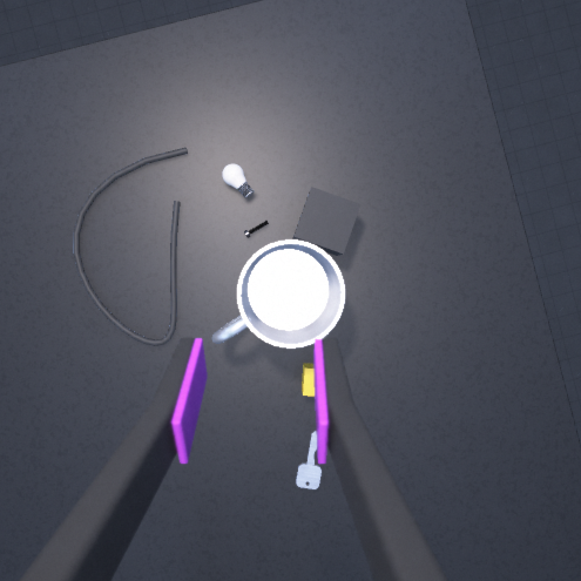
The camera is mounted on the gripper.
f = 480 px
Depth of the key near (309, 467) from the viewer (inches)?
Approx. 18.7 inches.
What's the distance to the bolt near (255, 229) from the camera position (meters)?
Approx. 0.463 meters.
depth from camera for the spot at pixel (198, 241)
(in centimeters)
Approx. 46.8 centimeters.
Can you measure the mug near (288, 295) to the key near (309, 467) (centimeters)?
Approx. 17.1 centimeters.
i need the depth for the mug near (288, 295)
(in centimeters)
Approx. 46.8 centimeters.
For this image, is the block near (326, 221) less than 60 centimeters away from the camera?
Yes.
